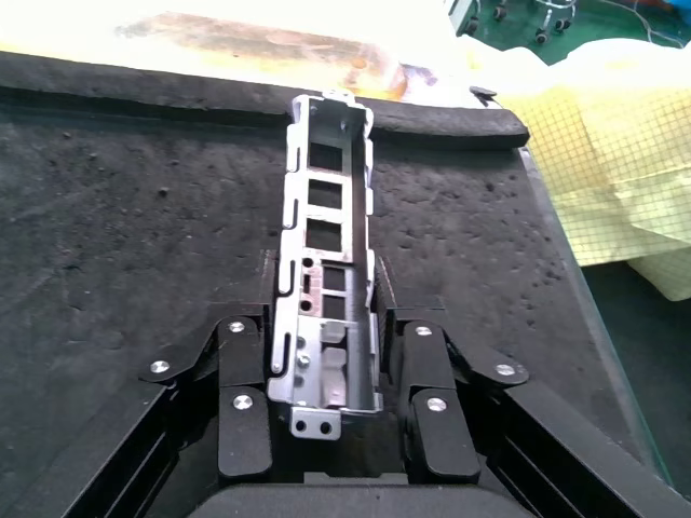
- Report the point-to-point distance between the black container @ (61, 217) and point (476, 45). Answer in a sentence.
- It comes to 0.395 m.
- Report the point-to-point distance between point (374, 385) and point (661, 391). Answer in a sentence.
- It comes to 0.265 m.
- Report the point-to-point distance between point (487, 62) and point (592, 230). Answer in a sentence.
- It comes to 0.173 m.
- Report the point-to-point distance between point (123, 201) and point (519, 187). Answer in a sentence.
- It comes to 0.187 m.
- What's the range from the camera to the black container @ (61, 217)? Answer in a sentence.
- The camera is 0.156 m from the black container @ (61, 217).
- Point (487, 62) or point (661, 391), farther from camera? Answer in a sentence.
- Point (487, 62), it's more distant.
- I'd like the distance from the camera to point (476, 45). Tell me briefly.
- Estimated at 0.435 m.
- Depth of point (123, 201) from the viewer? Tell me briefly.
- About 0.167 m from the camera.
